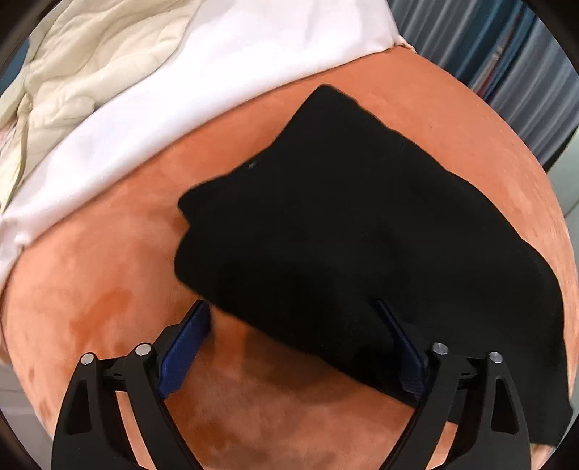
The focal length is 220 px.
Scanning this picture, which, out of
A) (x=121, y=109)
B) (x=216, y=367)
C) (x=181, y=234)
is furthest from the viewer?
(x=121, y=109)

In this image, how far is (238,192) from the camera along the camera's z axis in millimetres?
109

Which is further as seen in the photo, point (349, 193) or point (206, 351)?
point (349, 193)

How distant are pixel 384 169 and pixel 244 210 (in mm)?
90

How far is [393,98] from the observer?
0.26 m

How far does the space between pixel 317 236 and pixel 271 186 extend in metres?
0.04

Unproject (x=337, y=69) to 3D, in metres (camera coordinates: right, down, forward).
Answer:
(0.075, -0.279, 0.276)

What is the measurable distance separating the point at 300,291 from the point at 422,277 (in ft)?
0.24

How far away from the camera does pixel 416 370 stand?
61mm

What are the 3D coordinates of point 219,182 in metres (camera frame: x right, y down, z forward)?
(-0.038, -0.033, 0.115)

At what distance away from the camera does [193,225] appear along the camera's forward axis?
95 millimetres

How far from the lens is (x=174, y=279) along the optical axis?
0.336 feet

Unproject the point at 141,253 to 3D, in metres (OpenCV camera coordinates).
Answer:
(-0.082, 0.006, 0.104)

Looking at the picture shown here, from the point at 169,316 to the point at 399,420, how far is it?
135mm

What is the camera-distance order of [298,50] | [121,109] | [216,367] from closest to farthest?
[216,367]
[121,109]
[298,50]

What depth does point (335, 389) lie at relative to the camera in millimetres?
91

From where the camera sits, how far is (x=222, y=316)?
0.10 m

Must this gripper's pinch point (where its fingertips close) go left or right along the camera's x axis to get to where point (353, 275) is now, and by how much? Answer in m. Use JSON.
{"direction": "right", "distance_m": 0.030}

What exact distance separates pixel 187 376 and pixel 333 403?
0.07 metres

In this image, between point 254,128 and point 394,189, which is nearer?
point 394,189

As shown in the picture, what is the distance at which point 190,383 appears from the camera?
8.1 centimetres

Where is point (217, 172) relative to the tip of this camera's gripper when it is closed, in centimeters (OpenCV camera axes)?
(-4.8, -8.2, 0.8)

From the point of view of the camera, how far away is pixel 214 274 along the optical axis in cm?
9.2

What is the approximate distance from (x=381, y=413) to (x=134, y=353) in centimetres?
12.0

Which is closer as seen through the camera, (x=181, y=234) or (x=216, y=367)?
(x=216, y=367)

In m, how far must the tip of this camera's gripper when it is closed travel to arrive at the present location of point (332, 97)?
0.15

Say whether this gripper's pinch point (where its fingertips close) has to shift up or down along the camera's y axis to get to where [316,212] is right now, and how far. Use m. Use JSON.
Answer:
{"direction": "up", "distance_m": 0.050}
